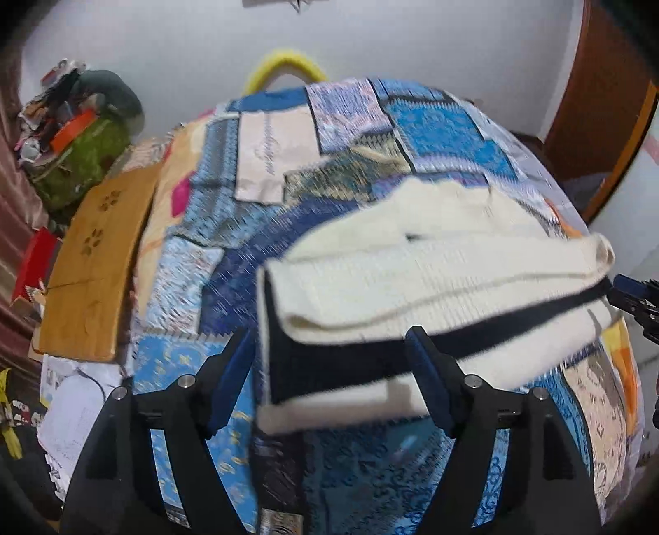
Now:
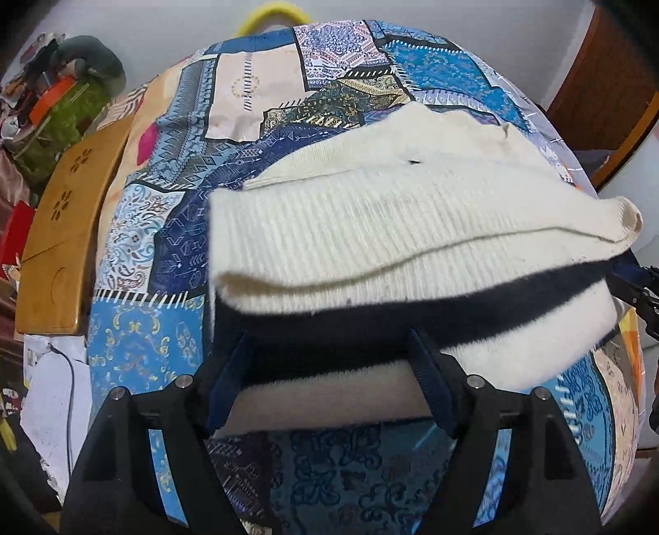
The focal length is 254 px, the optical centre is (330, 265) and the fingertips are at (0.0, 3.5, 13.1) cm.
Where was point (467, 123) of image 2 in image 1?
[458, 192]
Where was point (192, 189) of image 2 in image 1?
[230, 248]
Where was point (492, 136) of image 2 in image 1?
[479, 200]
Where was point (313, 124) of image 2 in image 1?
[330, 197]
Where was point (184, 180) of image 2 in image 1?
[221, 238]
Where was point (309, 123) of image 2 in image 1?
[327, 195]
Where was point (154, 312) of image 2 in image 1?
[203, 348]
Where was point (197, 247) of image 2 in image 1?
[241, 299]
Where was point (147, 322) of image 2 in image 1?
[196, 356]
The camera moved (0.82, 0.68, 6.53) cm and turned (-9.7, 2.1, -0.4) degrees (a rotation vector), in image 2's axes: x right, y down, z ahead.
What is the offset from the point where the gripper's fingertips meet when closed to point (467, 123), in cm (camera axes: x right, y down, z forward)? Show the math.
In image 1: (458, 192)
Lens distortion: too large to triangulate
Depth by eye ~ 20.1 cm
Right of the camera ~ 13.9 cm
Down from the camera ~ -14.5 cm
Offset = (right, down, depth) - fingertips = (13.9, -14.5, 20.1) - (0.0, 3.5, 13.1) = (13.9, -18.0, 7.0) cm
Would the fingertips close on that exact spot? no
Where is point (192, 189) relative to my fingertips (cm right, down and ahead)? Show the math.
In image 1: (230, 248)
Lens distortion: too large to triangulate
Depth by eye ~ 25.5 cm
Right of the camera ~ -16.1 cm
Down from the camera ~ -9.0 cm
Offset = (right, down, depth) - fingertips = (-16.1, -9.0, 25.5) - (0.0, 3.5, 13.1) = (-16.1, -12.5, 12.4) cm
Would the fingertips close on that exact spot? no
